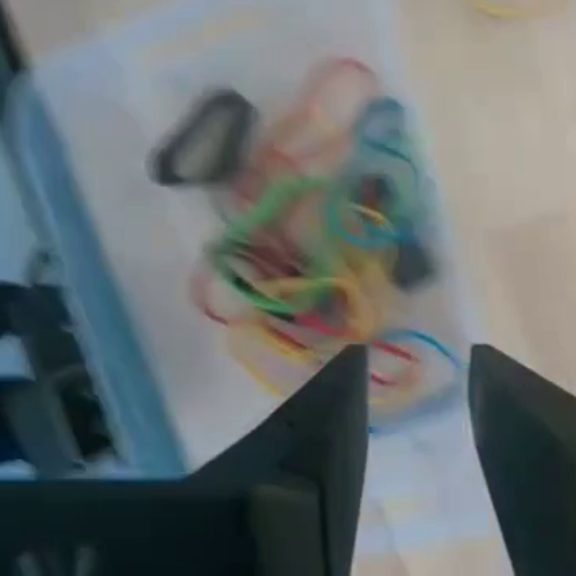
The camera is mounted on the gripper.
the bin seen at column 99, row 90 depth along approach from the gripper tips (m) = 0.184
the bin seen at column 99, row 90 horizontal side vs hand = left
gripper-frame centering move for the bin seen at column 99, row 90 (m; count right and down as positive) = (-0.141, -0.054)
